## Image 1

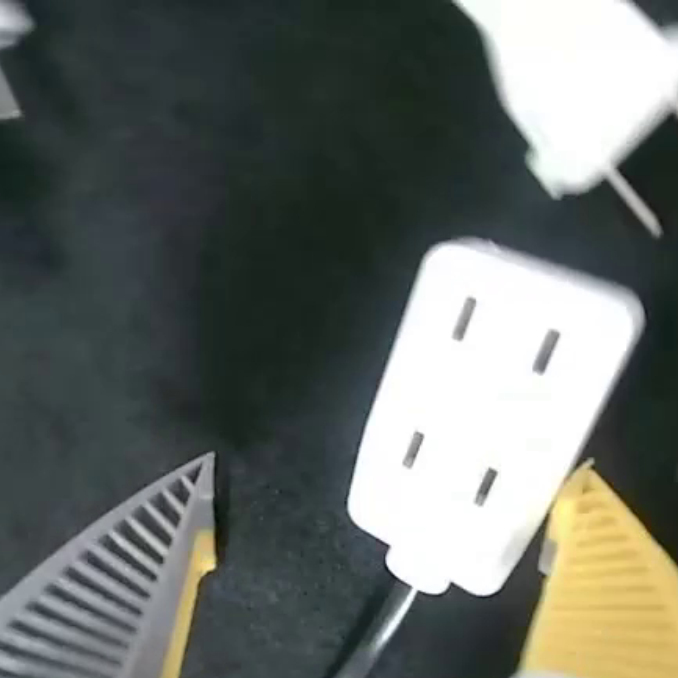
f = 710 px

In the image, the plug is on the right.
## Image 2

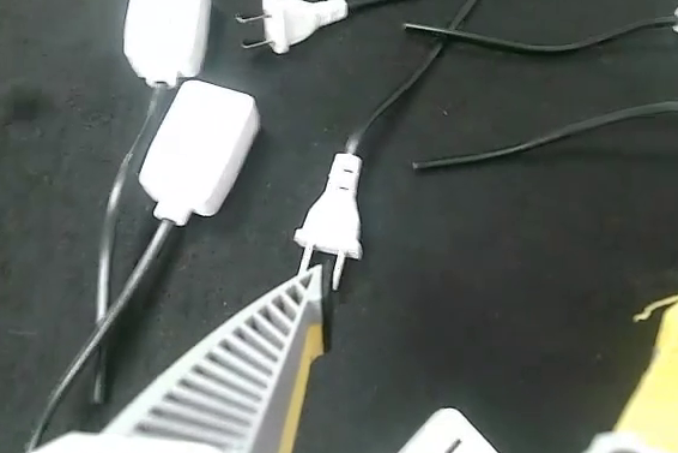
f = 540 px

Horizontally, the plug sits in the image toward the left.
